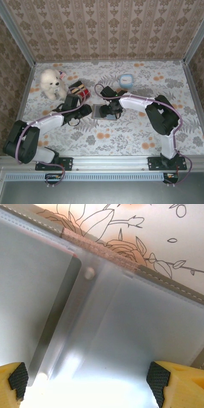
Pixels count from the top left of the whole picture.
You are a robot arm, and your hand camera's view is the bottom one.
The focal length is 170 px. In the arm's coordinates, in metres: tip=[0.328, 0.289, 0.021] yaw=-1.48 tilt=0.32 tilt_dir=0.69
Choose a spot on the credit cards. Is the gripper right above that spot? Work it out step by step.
Credit cards: pixel (19, 289)
Where the gripper would land: (91, 363)
Gap right in the image ≈ -0.038 m
Gap up in the image ≈ 0.046 m
Image right, in the arm's axes = (cos(yaw), sin(yaw)) = (cos(-1.48), sin(-1.48)) = (0.091, -0.996)
Image up, in the arm's axes = (-sin(yaw), cos(yaw)) = (0.996, 0.091)
Move = gap right · image right + gap up · image up = -0.038 · (0.091, -0.996) + 0.046 · (0.996, 0.091) = (0.042, 0.042) m
Target = tip + move = (0.328, 0.289) + (0.042, 0.042) = (0.370, 0.331) m
Length of the move = √(0.042² + 0.042²) = 0.059 m
Lined up (within 0.02 m)? 0.059 ≥ 0.02, so no
